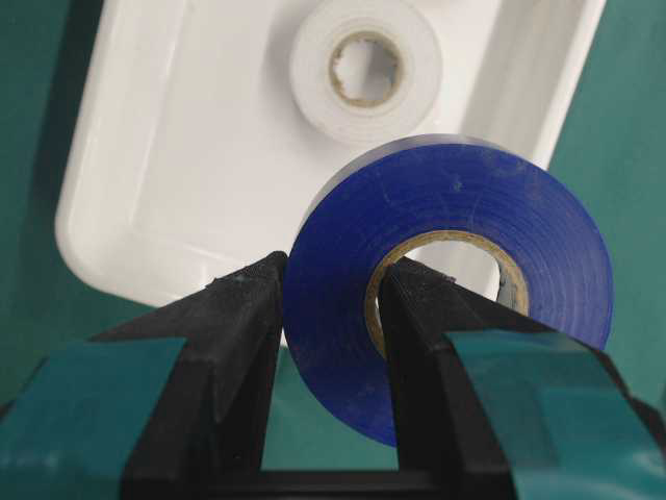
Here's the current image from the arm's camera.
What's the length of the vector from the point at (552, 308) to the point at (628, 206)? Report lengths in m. Roughly 0.248 meters.
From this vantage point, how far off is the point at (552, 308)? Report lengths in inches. Roughly 5.6 inches.
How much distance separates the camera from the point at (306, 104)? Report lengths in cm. Roughly 33.9 centimeters.
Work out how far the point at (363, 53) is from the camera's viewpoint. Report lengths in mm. Roughly 342 millimeters.
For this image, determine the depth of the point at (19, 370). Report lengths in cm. Roughly 38.3 centimeters.
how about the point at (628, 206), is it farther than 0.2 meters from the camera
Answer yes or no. Yes.
